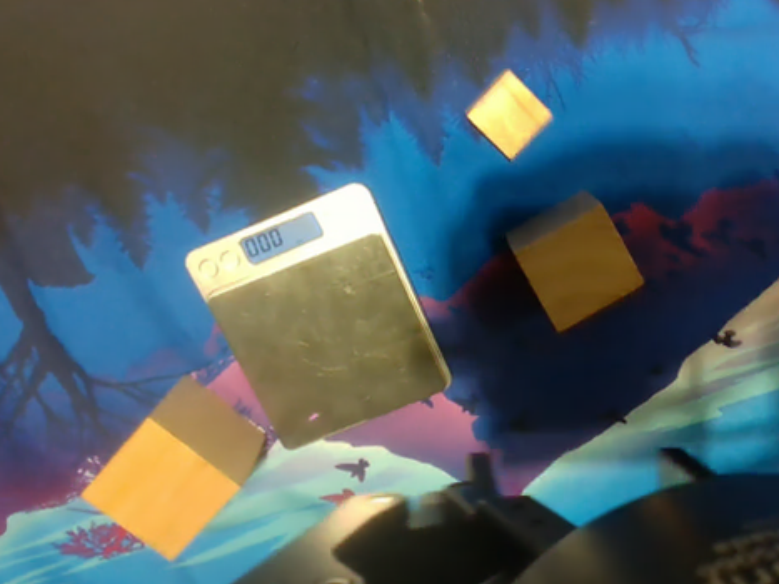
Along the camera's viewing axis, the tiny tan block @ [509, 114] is 36.4cm out.
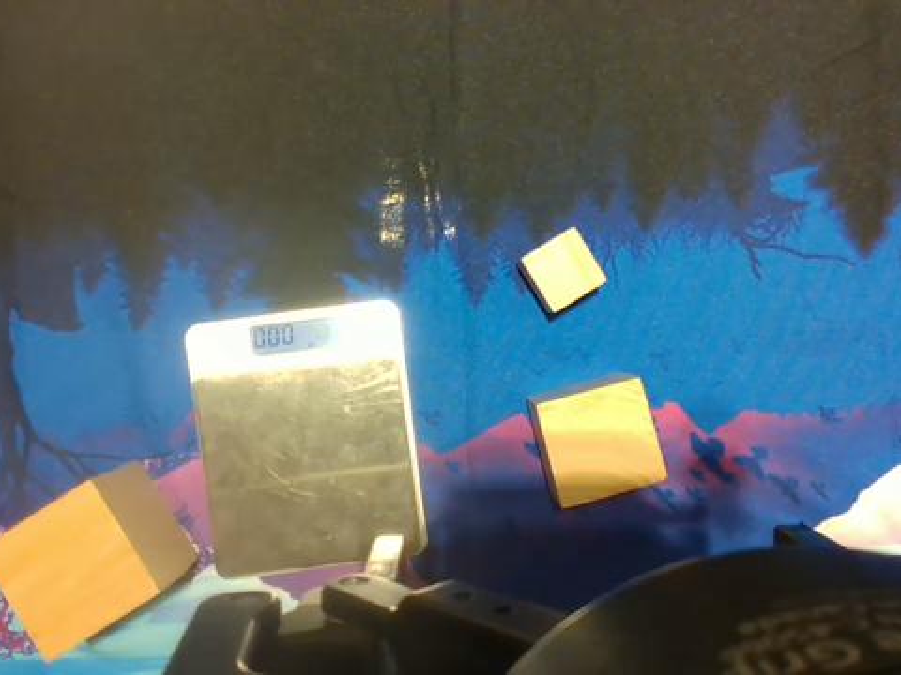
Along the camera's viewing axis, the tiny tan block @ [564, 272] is 39.5cm out.
